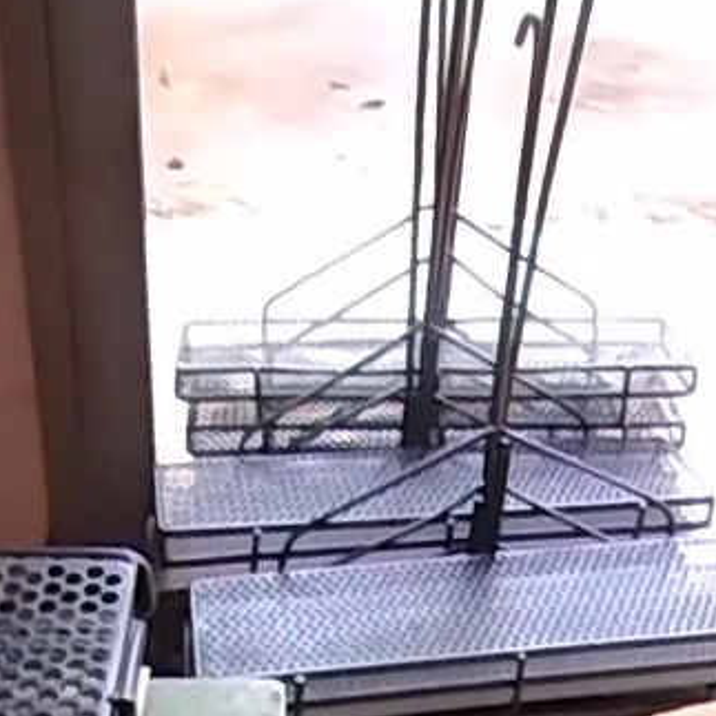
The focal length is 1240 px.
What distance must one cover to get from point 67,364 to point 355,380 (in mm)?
352

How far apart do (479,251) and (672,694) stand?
66.8 centimetres

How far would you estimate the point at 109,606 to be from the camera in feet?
1.786

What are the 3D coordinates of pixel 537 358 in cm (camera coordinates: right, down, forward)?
(24.3, 0.0, 166.8)

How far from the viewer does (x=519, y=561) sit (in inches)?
51.92

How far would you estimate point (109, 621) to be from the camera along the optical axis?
0.537 meters

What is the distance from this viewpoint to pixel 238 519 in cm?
136.3

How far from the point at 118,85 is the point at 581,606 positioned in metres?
0.696

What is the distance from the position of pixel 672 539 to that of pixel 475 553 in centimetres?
22.7

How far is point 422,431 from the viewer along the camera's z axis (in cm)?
151.8

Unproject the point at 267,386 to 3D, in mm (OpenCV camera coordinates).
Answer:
(-109, 35, 1496)

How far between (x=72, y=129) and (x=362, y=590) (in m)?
0.540

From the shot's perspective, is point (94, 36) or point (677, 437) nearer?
point (94, 36)

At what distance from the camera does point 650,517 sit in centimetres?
137.2

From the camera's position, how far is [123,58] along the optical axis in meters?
1.160

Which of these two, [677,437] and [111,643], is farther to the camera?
[677,437]

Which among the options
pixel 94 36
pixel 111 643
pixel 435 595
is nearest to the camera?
pixel 111 643

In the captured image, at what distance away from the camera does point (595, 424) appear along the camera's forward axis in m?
1.563

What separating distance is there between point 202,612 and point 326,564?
0.156 metres

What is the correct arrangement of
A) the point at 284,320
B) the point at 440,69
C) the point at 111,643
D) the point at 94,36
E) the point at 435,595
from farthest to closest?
1. the point at 284,320
2. the point at 440,69
3. the point at 435,595
4. the point at 94,36
5. the point at 111,643

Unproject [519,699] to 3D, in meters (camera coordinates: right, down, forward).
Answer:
(0.160, 0.339, 1.210)

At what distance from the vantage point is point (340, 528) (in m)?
1.323

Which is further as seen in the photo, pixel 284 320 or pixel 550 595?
pixel 284 320
